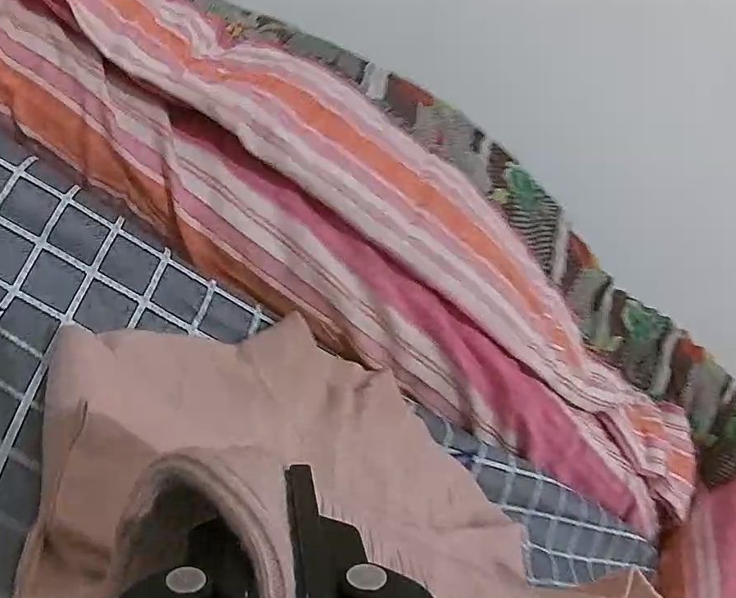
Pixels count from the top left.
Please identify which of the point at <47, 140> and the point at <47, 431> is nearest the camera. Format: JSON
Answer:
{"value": "point at <47, 431>"}
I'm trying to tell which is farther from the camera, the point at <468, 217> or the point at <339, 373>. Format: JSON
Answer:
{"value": "point at <468, 217>"}
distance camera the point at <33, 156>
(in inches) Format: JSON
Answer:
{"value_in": 12.0}
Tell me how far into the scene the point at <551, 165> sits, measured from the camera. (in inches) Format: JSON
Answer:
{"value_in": 25.4}
